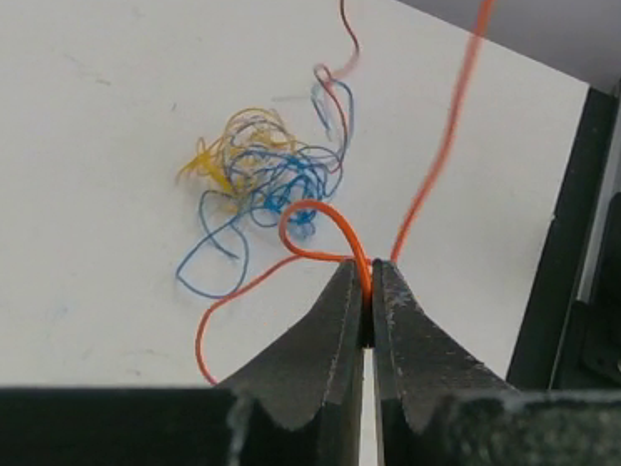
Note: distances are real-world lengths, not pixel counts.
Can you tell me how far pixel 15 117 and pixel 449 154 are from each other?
1.220 ft

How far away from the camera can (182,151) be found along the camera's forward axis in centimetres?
55.3

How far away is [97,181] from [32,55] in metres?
0.158

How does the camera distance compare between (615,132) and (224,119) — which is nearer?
(224,119)

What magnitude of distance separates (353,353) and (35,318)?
1.330 feet

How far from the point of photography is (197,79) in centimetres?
60.6

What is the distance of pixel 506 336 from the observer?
496 millimetres

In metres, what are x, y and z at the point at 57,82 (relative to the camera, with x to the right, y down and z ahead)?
(-0.219, -0.130, 0.579)

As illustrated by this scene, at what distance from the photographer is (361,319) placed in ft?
0.366

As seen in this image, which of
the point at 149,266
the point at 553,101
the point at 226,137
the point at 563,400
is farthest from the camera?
the point at 553,101

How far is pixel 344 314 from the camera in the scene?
107mm

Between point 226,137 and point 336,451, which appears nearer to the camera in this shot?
point 336,451

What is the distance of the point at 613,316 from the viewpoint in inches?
19.79

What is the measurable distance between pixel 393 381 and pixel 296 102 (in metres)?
0.542

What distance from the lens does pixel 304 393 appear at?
0.253ft

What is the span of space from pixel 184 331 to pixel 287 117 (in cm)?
22.6

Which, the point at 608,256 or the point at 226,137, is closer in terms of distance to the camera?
the point at 608,256

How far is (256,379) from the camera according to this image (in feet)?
0.272

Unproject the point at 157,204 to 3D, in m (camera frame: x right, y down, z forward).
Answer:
(-0.118, -0.022, 0.517)

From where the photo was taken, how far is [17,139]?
538 millimetres

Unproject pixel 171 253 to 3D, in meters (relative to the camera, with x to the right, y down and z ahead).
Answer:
(-0.103, 0.015, 0.494)

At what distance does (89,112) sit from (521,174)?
38.8 cm

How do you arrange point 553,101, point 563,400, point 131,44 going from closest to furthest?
point 563,400 < point 131,44 < point 553,101
